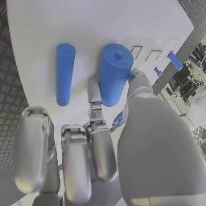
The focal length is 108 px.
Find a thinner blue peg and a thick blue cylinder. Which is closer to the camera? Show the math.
Thinner blue peg: pixel (64, 73), depth: about 7.6 cm
Thick blue cylinder: pixel (113, 73), depth: about 10.3 cm
Comparison: 7.6 < 10.3
Answer: thinner blue peg
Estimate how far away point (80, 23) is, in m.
0.070
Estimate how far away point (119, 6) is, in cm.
8.0
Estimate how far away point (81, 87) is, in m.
0.128
